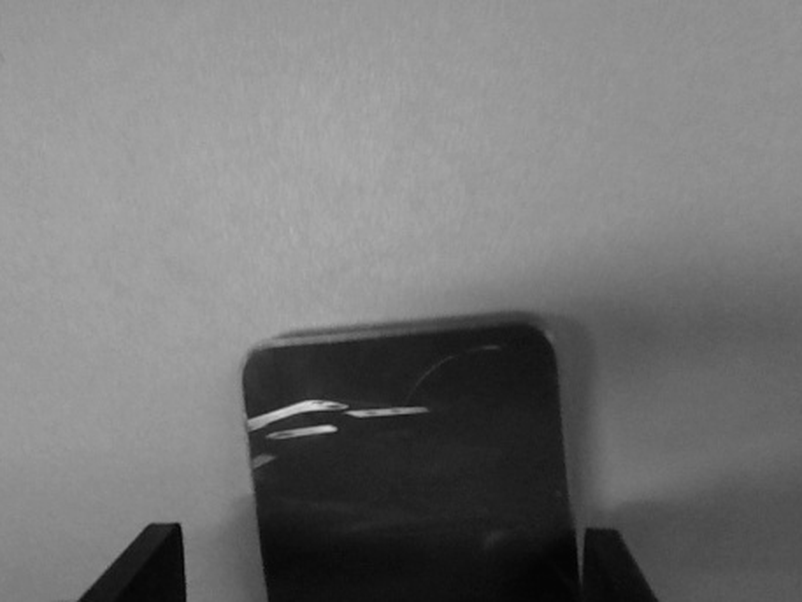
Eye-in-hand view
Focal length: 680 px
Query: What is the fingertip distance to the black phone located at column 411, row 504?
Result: 0.5 inches
